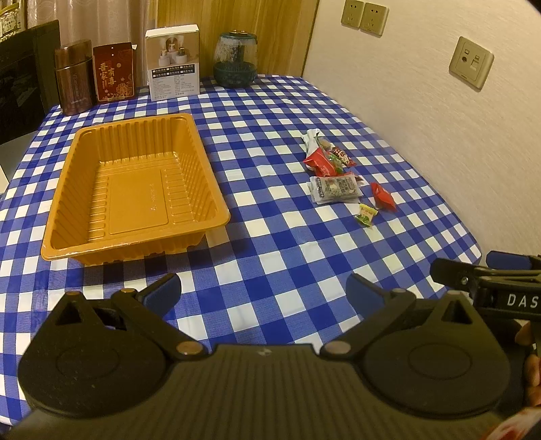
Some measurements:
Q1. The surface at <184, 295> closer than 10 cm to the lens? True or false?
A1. false

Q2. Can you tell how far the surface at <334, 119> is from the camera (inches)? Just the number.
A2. 23.6

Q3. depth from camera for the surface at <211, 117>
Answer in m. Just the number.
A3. 0.523

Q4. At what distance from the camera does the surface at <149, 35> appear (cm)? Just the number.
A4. 43.8

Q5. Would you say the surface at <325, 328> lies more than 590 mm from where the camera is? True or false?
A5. false

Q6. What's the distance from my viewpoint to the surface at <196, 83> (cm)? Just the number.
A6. 57.5

